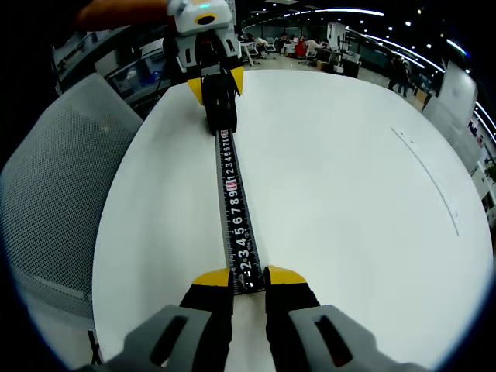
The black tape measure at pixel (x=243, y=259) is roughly 0.024 m across.
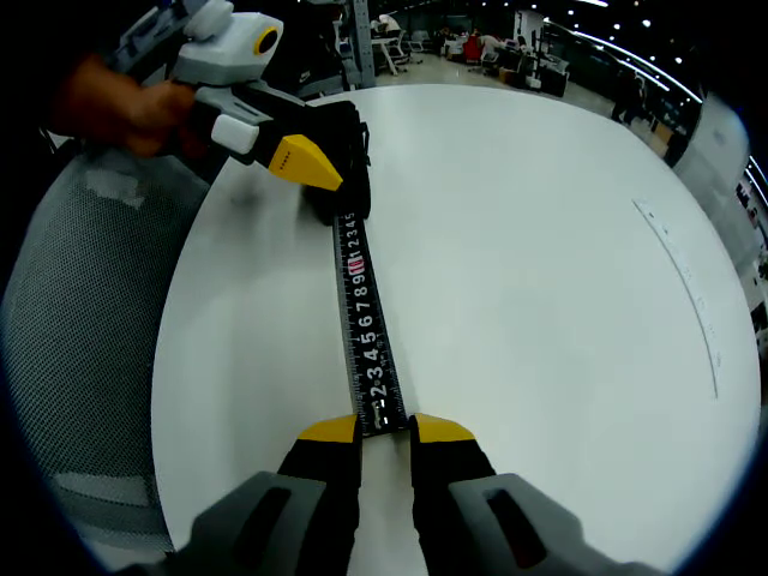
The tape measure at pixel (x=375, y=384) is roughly 0.024 m across.
